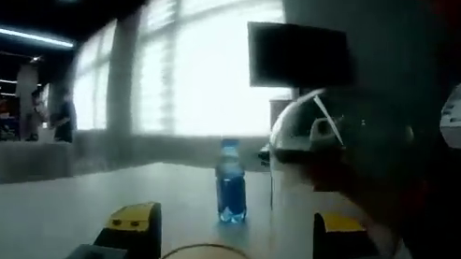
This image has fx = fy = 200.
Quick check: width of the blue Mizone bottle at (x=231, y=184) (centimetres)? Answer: approximately 6.6 cm
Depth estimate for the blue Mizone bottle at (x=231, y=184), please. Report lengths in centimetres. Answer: approximately 44.1 cm
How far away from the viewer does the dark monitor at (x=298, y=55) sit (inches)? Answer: approximately 40.1 in
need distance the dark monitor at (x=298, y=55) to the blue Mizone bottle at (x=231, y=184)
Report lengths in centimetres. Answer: approximately 84.9 cm
